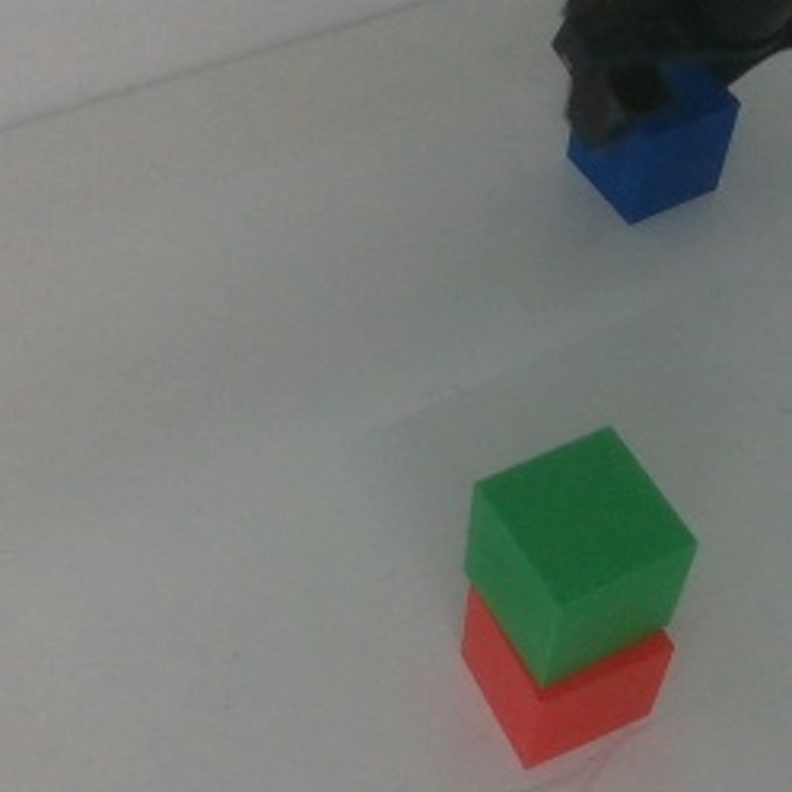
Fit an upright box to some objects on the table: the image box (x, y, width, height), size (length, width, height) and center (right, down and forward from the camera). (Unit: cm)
1. red cube: [461, 588, 213, 182], [7.0, 3.7, 4.9], [5.3, 10.2, 48.1] cm

